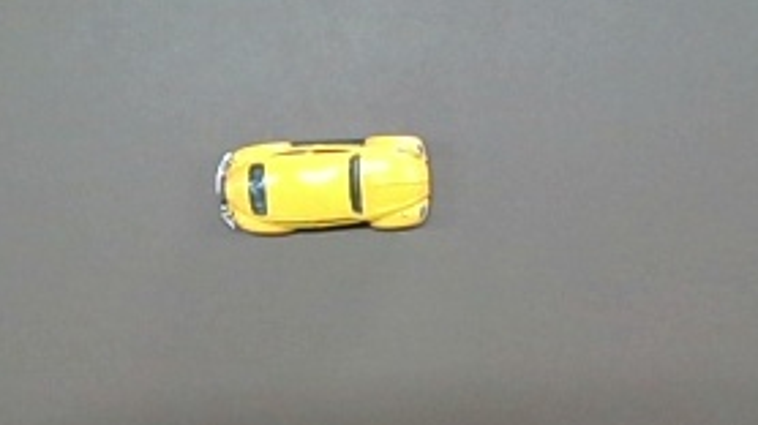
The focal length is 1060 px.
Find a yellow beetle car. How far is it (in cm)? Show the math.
Pixel: (282, 186)
Edges: (216, 187), (429, 181)
Apparent size = sqrt((429 - 216)^2 + (187 - 181)^2) = 213 px
Real size: about 11.0 cm
Depth = focal length * real size / apparent size = 1060 * 11.0 / 213 = 54.7 cm
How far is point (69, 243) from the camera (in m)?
0.566
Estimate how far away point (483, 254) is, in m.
0.567
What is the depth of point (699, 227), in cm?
56.3
